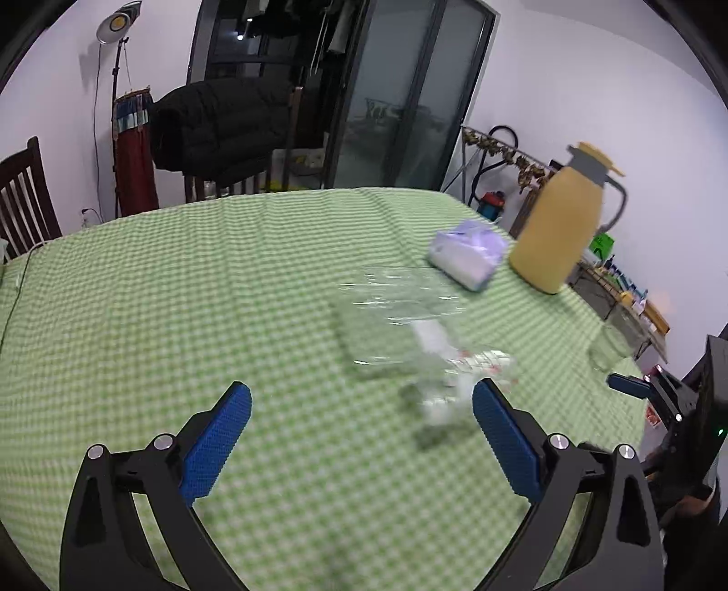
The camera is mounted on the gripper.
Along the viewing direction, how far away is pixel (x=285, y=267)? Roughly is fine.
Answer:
36 cm.
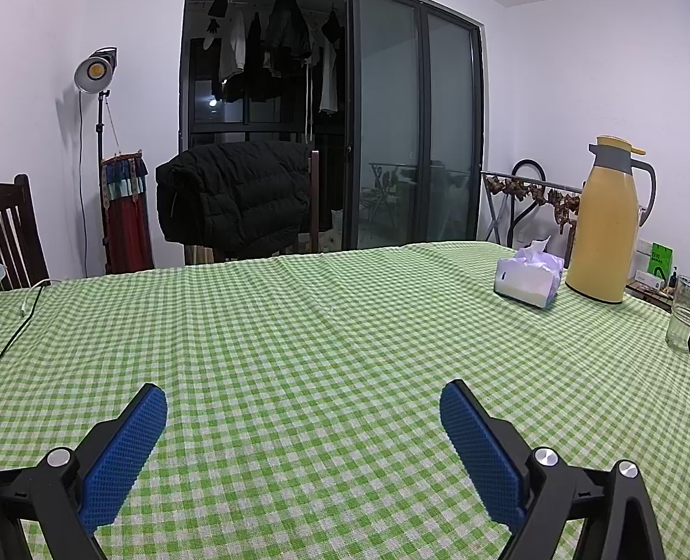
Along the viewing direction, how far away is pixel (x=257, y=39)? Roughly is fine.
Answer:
241 cm.
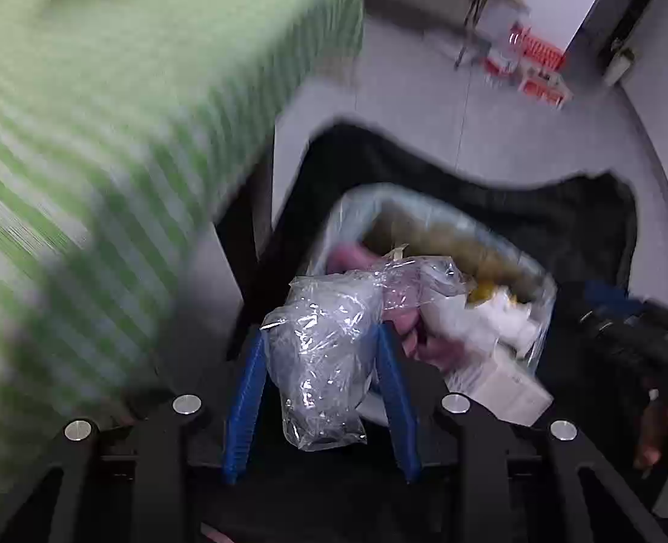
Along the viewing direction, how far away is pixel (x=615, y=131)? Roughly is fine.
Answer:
187 cm.
